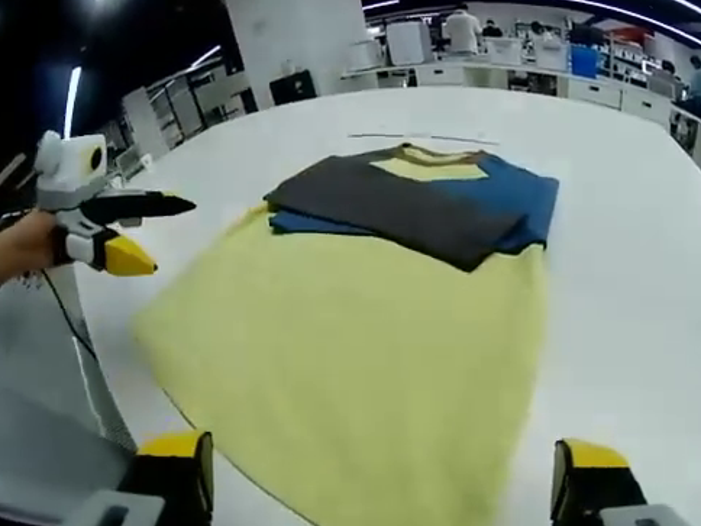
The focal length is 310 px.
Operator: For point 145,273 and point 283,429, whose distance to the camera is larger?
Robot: Point 145,273.
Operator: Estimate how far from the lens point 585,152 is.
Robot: Around 0.358 m.
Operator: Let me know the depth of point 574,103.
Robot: Around 0.629 m.
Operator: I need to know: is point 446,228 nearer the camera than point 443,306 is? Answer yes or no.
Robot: No.
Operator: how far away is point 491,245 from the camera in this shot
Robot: Around 0.230 m.
